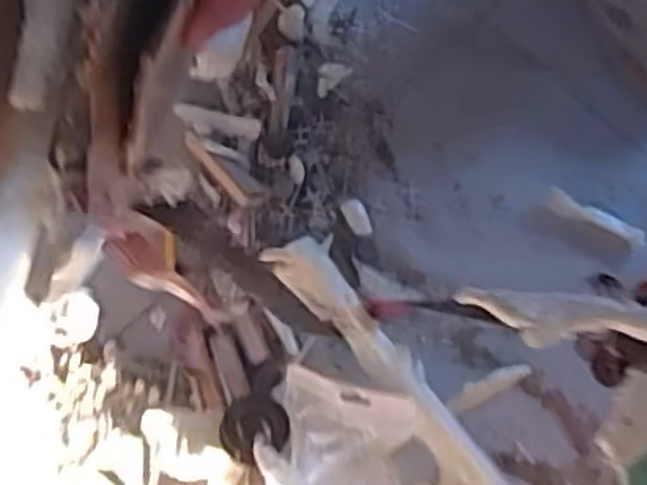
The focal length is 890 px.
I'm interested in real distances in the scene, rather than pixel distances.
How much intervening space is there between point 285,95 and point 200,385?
10.85 inches

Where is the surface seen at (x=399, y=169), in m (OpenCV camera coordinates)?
(0.068, -0.067, 0.819)

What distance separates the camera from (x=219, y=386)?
0.727 metres

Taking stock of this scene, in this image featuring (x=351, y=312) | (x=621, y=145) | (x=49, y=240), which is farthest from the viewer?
(x=621, y=145)

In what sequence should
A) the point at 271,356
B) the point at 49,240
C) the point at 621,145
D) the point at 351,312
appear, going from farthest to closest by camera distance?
the point at 621,145
the point at 271,356
the point at 351,312
the point at 49,240

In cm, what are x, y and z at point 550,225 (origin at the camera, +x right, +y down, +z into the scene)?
(20.1, -1.5, 81.4)

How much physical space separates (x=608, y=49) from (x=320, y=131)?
282 mm

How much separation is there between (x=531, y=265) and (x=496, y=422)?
0.143 metres

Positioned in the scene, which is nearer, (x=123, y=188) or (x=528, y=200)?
(x=123, y=188)

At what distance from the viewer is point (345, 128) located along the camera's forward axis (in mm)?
826

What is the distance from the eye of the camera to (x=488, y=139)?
0.831 metres

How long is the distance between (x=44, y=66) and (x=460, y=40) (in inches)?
21.77

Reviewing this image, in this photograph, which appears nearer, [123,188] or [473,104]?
[123,188]

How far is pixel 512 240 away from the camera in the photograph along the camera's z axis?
81.0 centimetres

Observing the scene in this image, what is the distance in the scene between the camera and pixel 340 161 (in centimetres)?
81.5

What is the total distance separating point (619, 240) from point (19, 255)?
0.572 metres

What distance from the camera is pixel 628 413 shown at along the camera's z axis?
0.406m

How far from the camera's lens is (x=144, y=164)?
447mm

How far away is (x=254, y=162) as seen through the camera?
2.616 ft

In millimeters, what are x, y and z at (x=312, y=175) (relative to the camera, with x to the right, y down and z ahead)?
(-10, -60, 804)

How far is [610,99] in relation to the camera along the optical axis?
84.5cm
